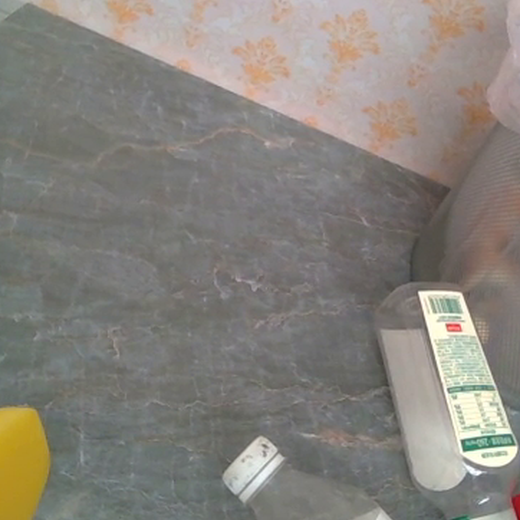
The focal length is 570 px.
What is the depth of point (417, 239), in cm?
52.0
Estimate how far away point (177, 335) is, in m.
0.38
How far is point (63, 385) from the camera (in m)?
0.33
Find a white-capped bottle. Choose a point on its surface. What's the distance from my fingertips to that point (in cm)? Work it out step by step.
Where the fingertips would meet: at (326, 437), depth ≈ 9.4 cm
White-capped bottle: at (458, 438), depth ≈ 33.4 cm
Ahead = object depth − fingertip depth = 33.4 − 9.4 = 24.0 cm
Right of the fingertips ≈ 8.2 cm
Down from the fingertips ≈ 9.0 cm
Distance = √(ahead² + right² + down²) = √(24.0² + 8.2² + 9.0²) = 26.9 cm
